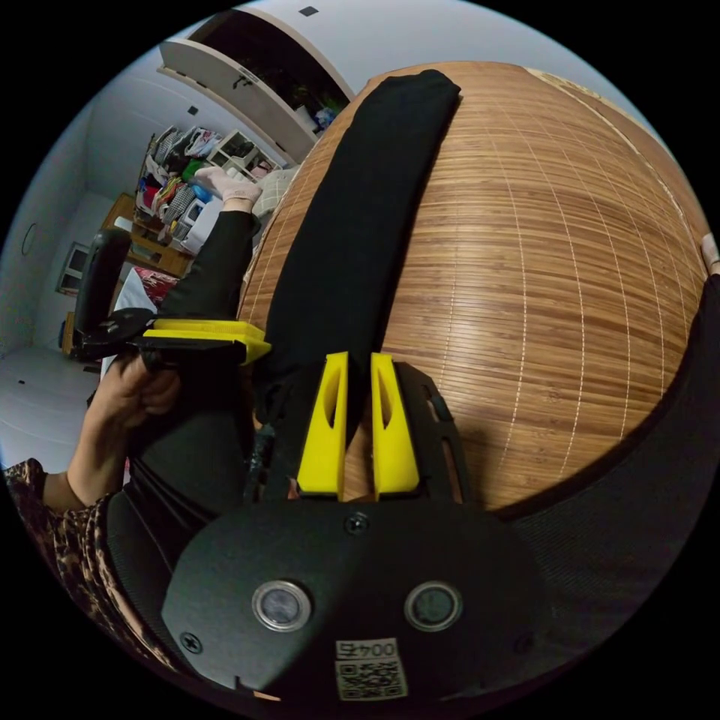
For the log: distance between the surface at (481, 193) and the surface at (362, 433) (centimeters)? Just the number.
33.2
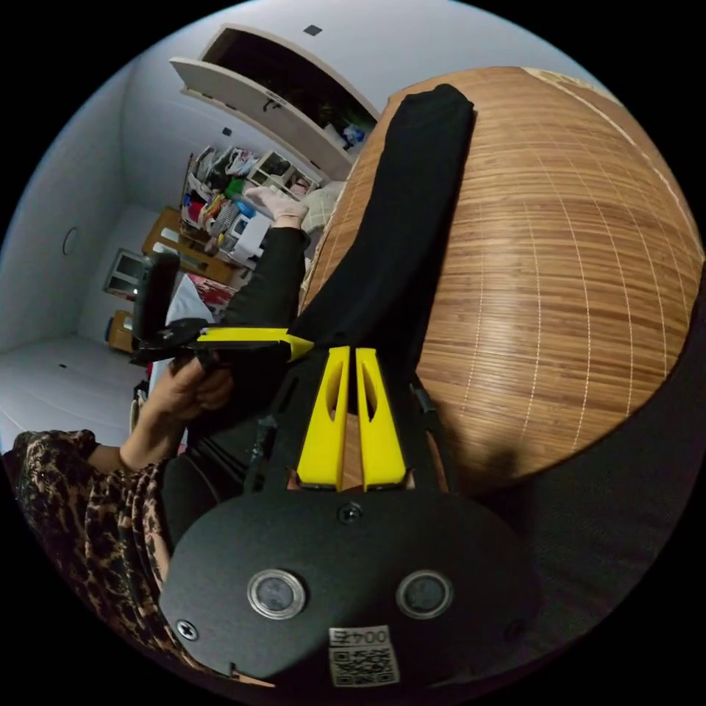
For the log: distance between the surface at (173, 307) and the surface at (191, 488) (centimeters)? Just the number.
124.0
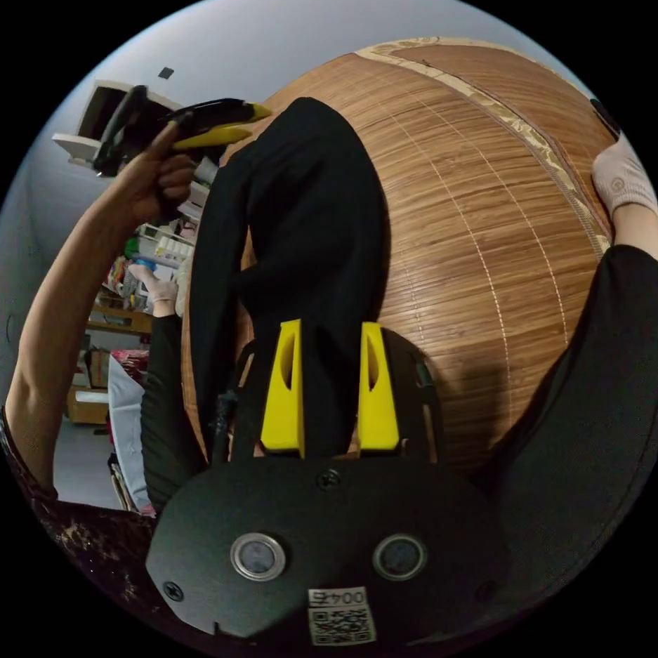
For the log: distance between the surface at (436, 187) and the surface at (468, 423) (centimeters)? Just the number.
27.4
